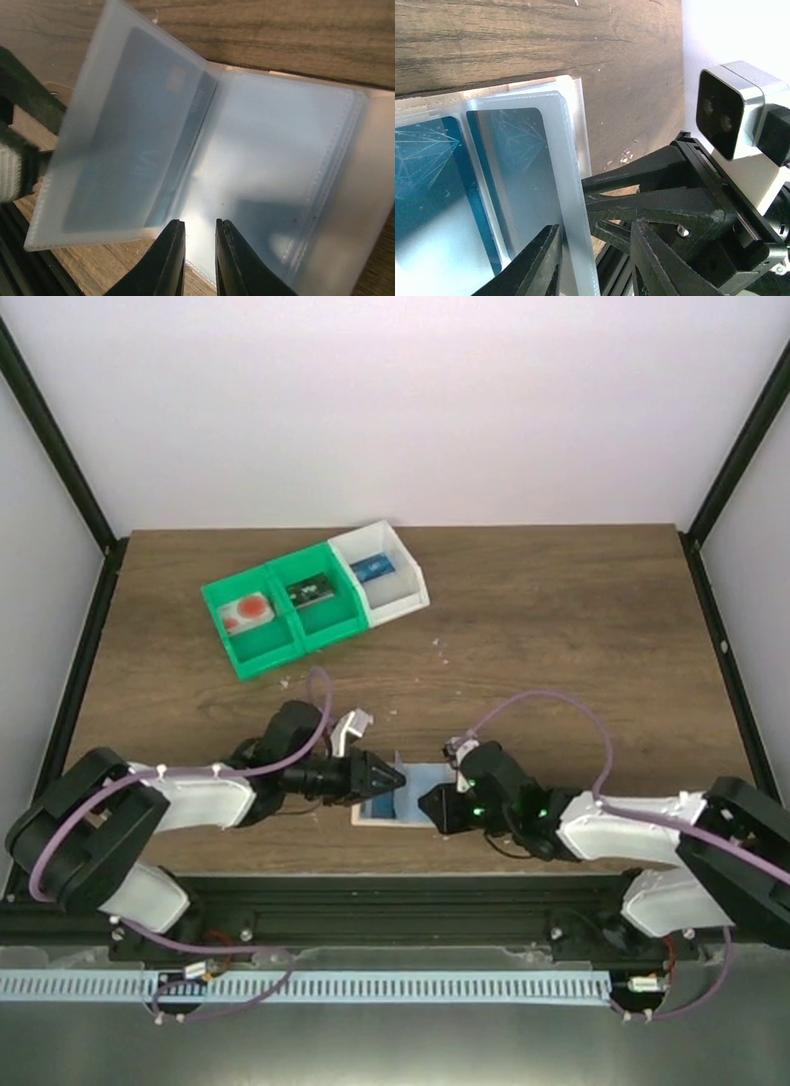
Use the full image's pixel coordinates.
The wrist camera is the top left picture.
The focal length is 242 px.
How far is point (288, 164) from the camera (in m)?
0.097
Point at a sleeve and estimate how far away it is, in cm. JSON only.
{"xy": [290, 154], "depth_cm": 9.7}
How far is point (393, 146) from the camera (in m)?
0.079
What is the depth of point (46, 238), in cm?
8.6
